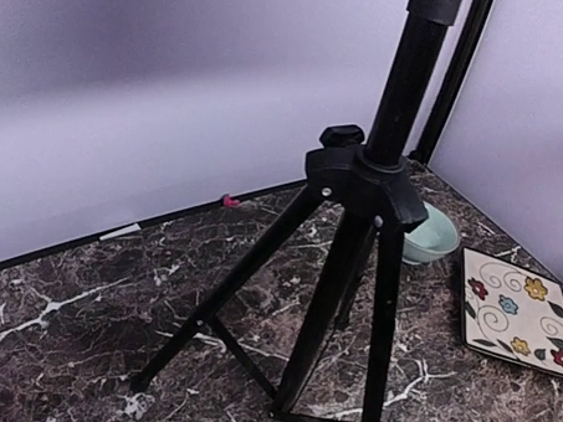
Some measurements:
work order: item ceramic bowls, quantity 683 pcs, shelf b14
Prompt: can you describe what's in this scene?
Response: a black tripod stand is set up on a dark marbled surface with pale walls behind it. on the right there's a pale green bowl partly behind the stand and a square cream tile or trivet with colorful flowers on it. a small pink object and a thin white strip sit near the back edge.

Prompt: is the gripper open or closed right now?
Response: can't tell, since no gripper is visible in the photo.

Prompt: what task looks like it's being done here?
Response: it's not clear, as nothing is being held or moved in view.

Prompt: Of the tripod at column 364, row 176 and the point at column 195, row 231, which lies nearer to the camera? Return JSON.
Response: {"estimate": "tripod at column 364, row 176"}

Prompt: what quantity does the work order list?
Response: it lists 683 pcs.

